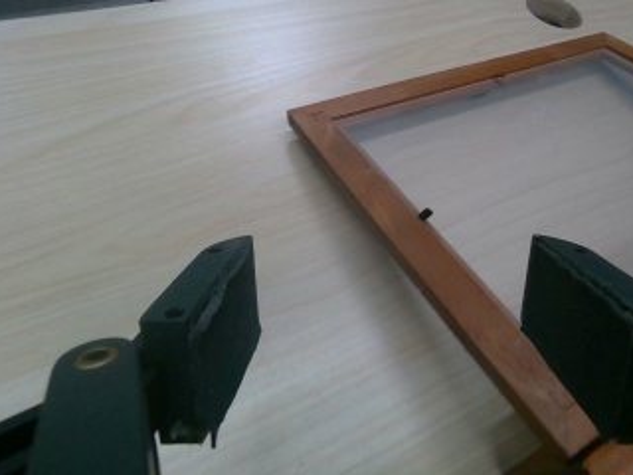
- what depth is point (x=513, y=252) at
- Point (x=513, y=252) appears at a camera distance of 21.3 cm.
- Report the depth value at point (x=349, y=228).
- Along the camera's viewing axis, point (x=349, y=228) is 21.3 cm out.
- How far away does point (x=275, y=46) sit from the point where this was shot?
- From the look of it, point (x=275, y=46) is 28.5 cm from the camera.
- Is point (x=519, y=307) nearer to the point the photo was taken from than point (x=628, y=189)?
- yes
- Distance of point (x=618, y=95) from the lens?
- From where the picture was taken, point (x=618, y=95) is about 29.4 cm away.
